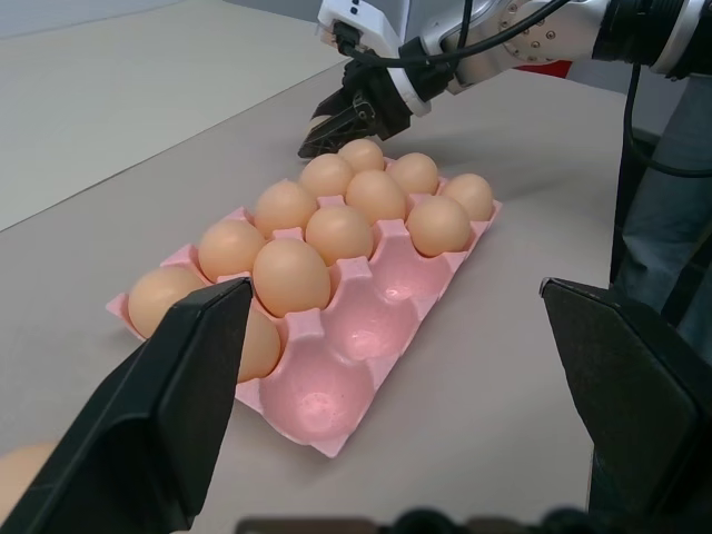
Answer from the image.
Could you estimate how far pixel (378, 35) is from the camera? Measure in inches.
Approx. 12.8 inches
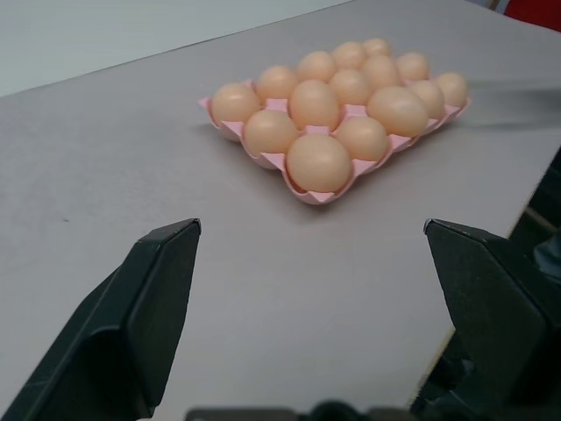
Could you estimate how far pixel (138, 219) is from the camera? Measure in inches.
Approx. 8.6 inches
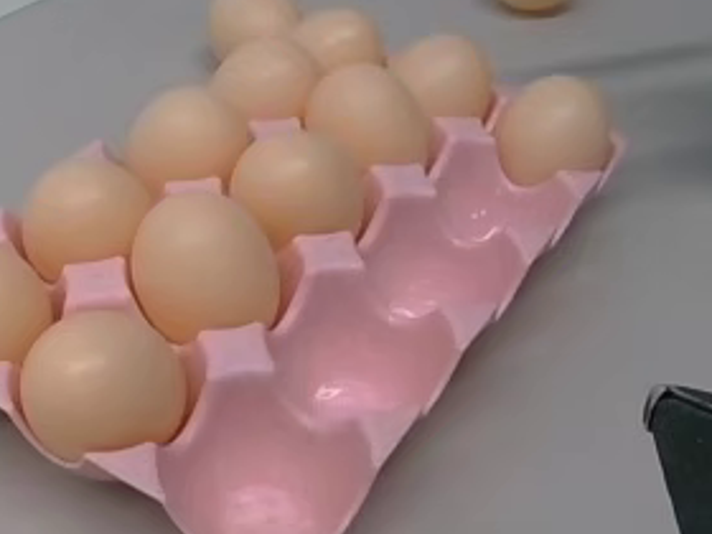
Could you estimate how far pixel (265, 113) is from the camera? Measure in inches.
Approx. 12.9 inches
